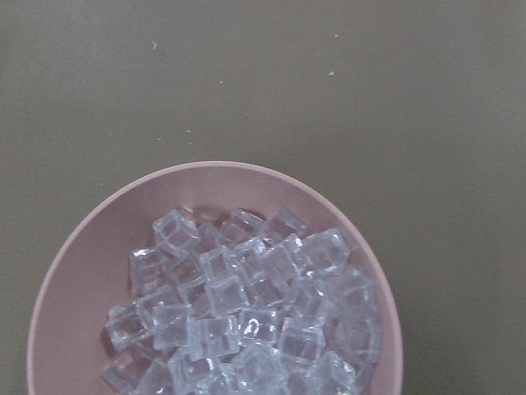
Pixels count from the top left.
the ice near (125,329) how wide
[inches] Round it. Write numbers in words. one inch
What distance separates the ice near (125,329) from the camera in inches? Round it. Write numbers in words. eleven inches
